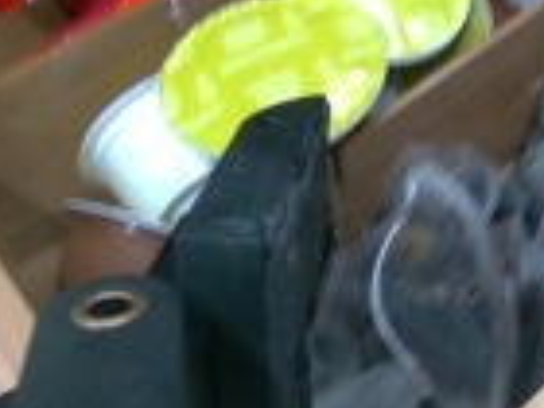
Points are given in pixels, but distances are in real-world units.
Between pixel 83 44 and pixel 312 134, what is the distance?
0.139m

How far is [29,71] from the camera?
0.702 ft

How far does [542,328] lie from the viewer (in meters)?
0.172

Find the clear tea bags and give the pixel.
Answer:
(460, 281)

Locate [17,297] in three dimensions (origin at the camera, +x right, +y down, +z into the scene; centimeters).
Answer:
(-4.8, 1.8, 18.0)

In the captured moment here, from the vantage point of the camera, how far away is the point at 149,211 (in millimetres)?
225

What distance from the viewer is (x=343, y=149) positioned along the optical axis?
0.188 metres

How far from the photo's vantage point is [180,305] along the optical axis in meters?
0.071

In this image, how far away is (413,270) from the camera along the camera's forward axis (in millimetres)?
161

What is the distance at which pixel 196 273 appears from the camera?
0.244 ft

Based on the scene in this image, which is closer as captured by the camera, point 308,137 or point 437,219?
point 308,137

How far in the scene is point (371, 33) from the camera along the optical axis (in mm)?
197

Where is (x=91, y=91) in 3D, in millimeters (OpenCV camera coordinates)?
(-45, -29, 227)

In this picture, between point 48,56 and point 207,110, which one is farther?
point 48,56

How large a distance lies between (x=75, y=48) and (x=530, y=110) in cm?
12.3

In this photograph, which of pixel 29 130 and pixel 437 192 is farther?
pixel 29 130

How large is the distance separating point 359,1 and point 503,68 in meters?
0.042

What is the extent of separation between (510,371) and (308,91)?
7.4cm
